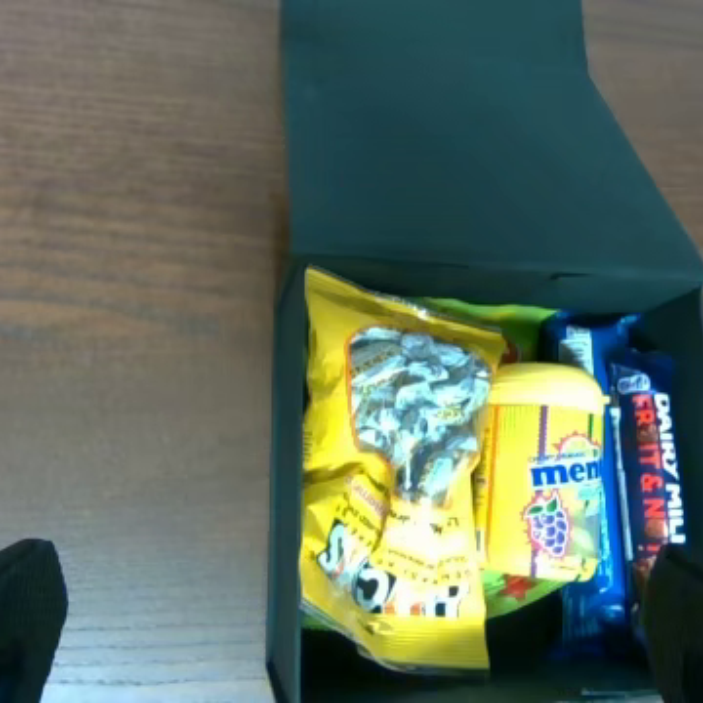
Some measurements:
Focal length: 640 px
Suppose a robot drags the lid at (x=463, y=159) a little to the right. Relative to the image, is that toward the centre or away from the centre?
away from the centre

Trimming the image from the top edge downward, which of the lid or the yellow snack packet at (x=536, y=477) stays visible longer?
the yellow snack packet

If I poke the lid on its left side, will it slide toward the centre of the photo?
no

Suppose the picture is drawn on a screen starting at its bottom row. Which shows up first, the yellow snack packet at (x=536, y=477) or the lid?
the yellow snack packet

